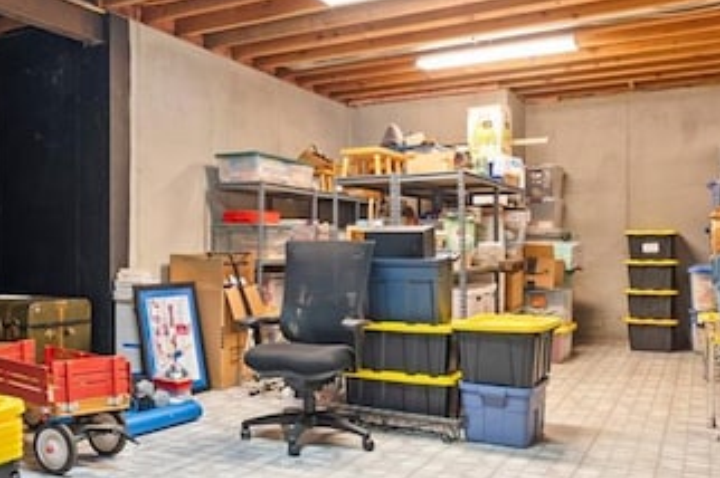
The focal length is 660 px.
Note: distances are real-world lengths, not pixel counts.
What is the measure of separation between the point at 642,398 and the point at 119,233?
410 cm

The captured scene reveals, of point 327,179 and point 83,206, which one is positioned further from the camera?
point 327,179

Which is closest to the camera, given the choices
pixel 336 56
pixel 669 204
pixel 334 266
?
pixel 334 266

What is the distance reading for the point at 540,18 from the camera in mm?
5535

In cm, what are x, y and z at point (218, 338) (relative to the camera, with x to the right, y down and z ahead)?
(-114, 79, 523)

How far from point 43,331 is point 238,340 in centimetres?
149

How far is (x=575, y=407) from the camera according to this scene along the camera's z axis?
4733mm

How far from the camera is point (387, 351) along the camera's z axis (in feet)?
13.7

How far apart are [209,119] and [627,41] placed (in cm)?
384

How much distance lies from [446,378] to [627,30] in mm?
3681

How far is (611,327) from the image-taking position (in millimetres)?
8043

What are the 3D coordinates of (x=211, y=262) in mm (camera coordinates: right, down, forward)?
(-1202, 191, 5285)

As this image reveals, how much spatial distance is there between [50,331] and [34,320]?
0.14 metres

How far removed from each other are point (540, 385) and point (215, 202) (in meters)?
3.41

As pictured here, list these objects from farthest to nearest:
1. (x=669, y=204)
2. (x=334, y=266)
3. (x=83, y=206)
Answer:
(x=669, y=204)
(x=83, y=206)
(x=334, y=266)

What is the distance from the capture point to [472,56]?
626 centimetres

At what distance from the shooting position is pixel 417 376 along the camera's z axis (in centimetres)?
406

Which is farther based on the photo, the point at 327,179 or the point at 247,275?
the point at 327,179

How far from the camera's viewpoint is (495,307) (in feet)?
20.4

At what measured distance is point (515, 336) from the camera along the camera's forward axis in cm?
374

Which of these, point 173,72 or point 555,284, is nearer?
point 173,72

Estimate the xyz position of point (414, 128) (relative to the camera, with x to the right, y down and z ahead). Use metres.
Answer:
(0.67, -1.37, 8.30)

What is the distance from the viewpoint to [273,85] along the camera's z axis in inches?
275
